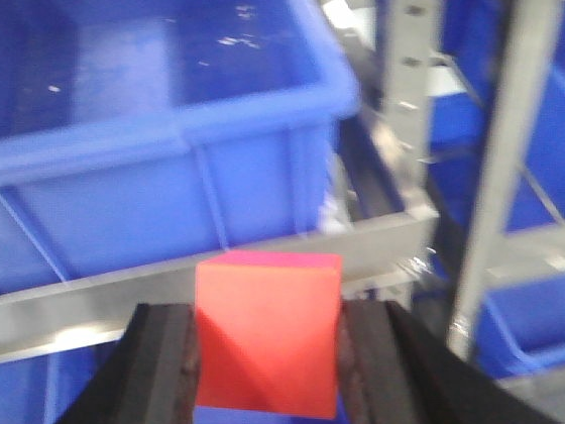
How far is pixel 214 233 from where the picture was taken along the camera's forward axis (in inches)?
16.28

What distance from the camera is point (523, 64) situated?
0.456 m

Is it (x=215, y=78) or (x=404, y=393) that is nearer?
(x=404, y=393)

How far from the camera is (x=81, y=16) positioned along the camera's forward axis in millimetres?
705

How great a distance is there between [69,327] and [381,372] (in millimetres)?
417

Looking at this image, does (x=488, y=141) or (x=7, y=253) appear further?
(x=488, y=141)

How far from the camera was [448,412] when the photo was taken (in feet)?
0.244

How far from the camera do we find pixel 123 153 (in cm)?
31.4

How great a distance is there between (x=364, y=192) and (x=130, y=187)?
0.269m

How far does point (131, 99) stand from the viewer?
0.620 metres

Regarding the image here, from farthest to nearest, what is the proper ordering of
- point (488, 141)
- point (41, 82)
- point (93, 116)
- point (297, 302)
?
point (41, 82)
point (93, 116)
point (488, 141)
point (297, 302)

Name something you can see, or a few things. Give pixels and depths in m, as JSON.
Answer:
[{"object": "red block", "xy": [267, 333], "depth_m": 0.117}]

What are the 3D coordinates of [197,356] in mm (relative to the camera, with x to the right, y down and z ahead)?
(-19, 32, 112)

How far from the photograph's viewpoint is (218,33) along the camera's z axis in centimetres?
70.7

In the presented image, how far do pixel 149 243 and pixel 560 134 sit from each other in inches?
23.92

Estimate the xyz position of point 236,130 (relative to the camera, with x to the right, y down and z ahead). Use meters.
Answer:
(-0.030, -0.053, 0.321)

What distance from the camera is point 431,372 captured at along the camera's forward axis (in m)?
0.085
